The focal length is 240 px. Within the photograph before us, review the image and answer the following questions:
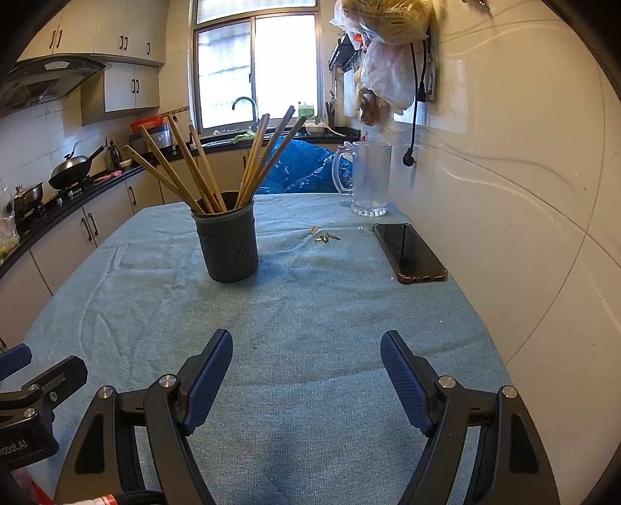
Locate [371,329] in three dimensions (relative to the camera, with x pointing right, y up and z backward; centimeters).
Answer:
(6.8, -6.5, -23.6)

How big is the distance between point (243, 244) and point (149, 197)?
1.534m

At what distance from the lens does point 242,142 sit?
1.321 metres

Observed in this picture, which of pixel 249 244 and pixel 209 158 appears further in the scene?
pixel 209 158

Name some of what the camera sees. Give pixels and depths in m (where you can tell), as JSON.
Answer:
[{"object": "black phone", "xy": [410, 252], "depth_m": 0.342}, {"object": "blue bag", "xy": [306, 162], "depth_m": 0.811}, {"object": "glass pitcher", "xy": [368, 178]}, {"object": "dark grey utensil holder", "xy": [229, 240], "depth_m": 0.271}]

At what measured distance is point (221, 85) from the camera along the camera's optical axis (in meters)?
1.567

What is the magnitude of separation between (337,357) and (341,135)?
146.3 centimetres

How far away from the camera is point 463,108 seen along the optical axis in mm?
330

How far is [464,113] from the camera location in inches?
13.00

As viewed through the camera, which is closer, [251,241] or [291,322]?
[291,322]

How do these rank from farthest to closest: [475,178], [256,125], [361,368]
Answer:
[256,125] > [475,178] > [361,368]

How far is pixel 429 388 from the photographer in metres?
0.067

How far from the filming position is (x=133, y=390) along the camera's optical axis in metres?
0.164

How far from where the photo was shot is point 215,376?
3.39 inches

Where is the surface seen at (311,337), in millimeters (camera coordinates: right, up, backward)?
(5, -70, -230)

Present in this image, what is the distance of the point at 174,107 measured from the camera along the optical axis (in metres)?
1.521

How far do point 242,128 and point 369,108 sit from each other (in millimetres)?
1345

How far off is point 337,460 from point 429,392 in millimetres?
119
